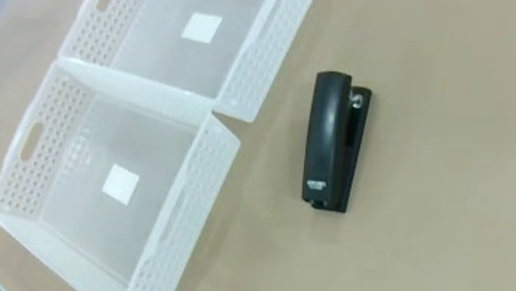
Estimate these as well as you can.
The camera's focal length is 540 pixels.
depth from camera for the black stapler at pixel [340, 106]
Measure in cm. 45 centimetres.
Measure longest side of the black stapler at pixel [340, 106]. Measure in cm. 12 centimetres.
